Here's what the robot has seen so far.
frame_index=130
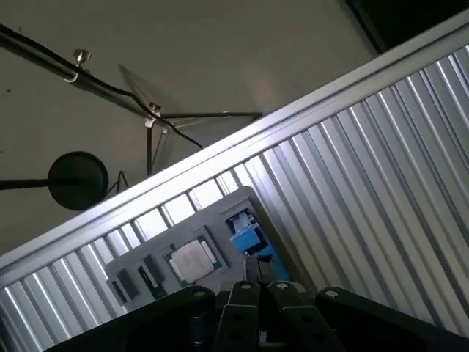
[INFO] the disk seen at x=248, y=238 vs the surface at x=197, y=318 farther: The disk seen at x=248, y=238.
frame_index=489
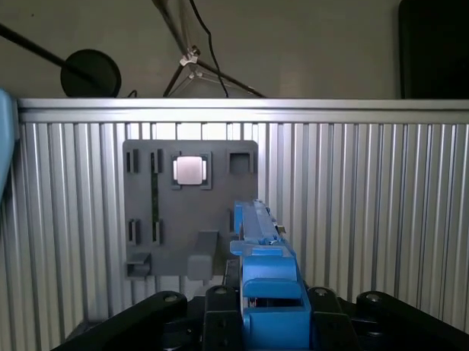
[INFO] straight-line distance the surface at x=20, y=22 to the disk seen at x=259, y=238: 158.6 centimetres.
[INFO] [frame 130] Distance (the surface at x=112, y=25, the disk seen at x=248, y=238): 129.0 centimetres.
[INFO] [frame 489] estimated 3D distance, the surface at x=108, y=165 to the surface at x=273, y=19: 109.4 centimetres.
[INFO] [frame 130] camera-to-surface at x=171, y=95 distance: 118.6 centimetres.
